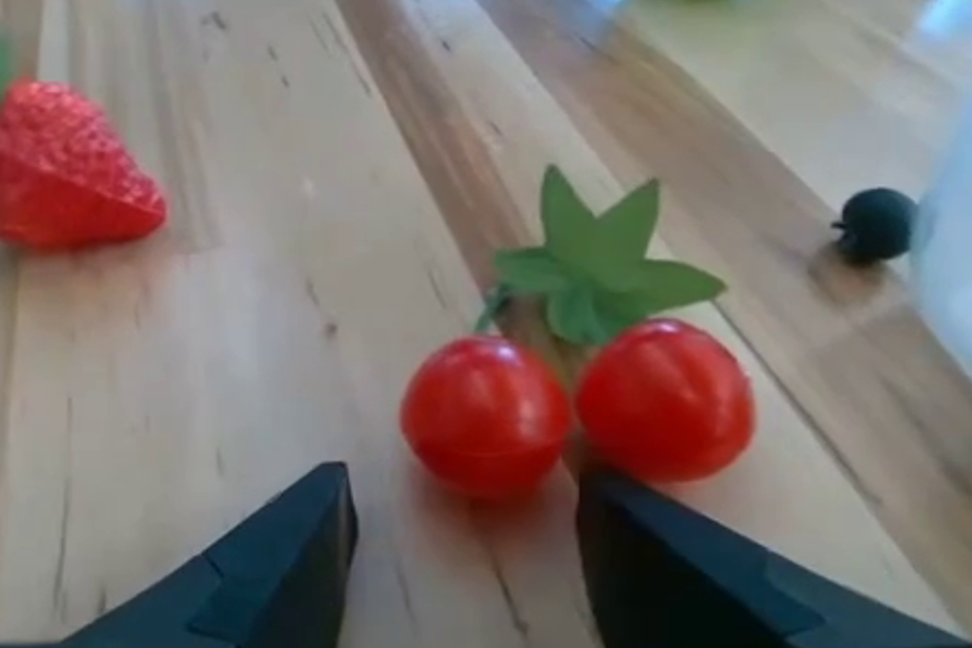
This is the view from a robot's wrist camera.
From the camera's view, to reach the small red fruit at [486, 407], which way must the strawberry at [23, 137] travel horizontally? right
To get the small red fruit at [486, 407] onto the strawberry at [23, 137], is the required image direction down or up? up
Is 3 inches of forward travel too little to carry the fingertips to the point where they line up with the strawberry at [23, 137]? no
